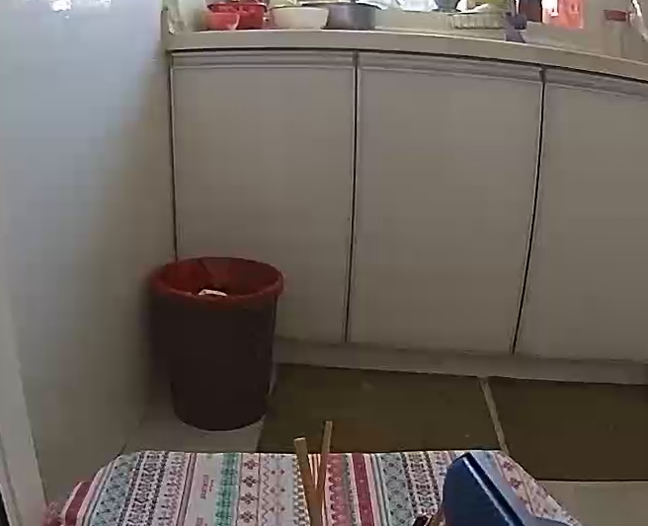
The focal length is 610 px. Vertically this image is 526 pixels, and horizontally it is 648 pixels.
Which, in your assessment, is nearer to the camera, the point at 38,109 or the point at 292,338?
the point at 38,109

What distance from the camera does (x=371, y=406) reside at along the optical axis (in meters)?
1.247

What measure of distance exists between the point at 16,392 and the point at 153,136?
2.393ft

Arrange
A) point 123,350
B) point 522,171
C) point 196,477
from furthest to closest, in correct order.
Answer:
point 522,171
point 123,350
point 196,477

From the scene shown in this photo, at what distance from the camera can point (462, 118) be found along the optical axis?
1178mm

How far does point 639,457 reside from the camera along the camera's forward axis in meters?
1.081

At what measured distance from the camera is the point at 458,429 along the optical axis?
3.875ft

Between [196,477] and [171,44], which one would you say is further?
[171,44]

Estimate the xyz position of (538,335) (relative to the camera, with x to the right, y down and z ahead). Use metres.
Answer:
(0.490, 0.154, 1.314)

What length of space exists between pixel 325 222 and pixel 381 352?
325 millimetres

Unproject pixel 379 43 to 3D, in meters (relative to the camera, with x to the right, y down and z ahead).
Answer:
(0.120, -0.423, 1.135)

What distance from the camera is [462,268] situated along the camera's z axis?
127.7 cm

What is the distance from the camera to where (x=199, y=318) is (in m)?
1.055

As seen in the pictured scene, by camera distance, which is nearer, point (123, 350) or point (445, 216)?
point (123, 350)

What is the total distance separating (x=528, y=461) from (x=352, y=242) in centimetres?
57.1

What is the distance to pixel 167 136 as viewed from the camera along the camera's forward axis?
1201mm

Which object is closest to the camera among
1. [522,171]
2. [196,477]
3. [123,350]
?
[196,477]

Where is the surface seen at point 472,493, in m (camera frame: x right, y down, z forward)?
(0.027, 0.039, 0.099)

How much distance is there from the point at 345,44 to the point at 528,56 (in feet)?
1.211

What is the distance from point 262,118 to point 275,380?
559 millimetres

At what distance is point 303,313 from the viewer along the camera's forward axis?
1338 millimetres

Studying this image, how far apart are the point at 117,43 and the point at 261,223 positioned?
50.5cm

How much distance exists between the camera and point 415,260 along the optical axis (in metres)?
1.277
